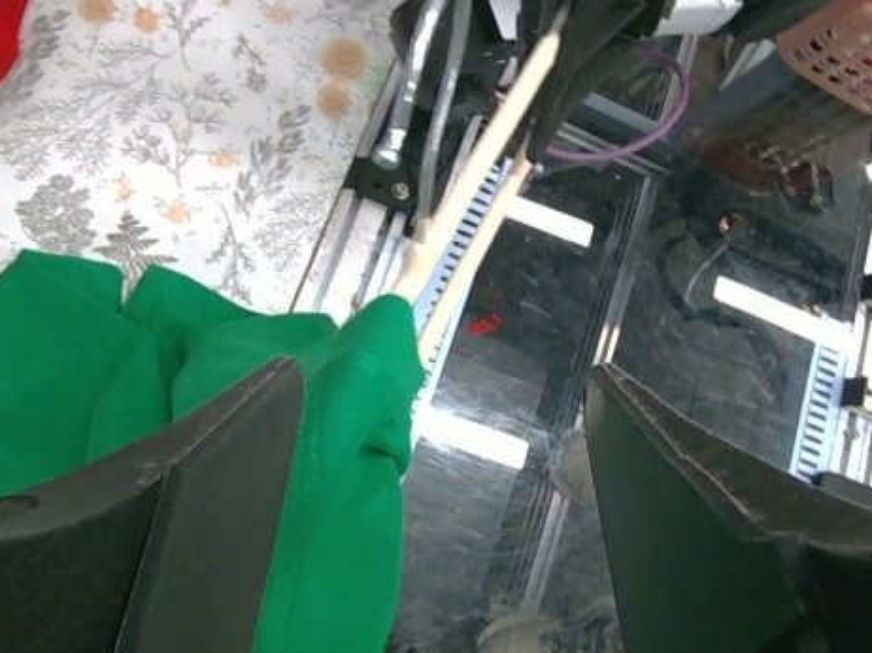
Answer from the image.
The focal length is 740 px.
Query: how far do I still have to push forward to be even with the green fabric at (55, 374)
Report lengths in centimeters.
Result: 19 centimeters.
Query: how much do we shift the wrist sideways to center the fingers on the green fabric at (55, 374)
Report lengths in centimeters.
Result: Left 27 centimeters.
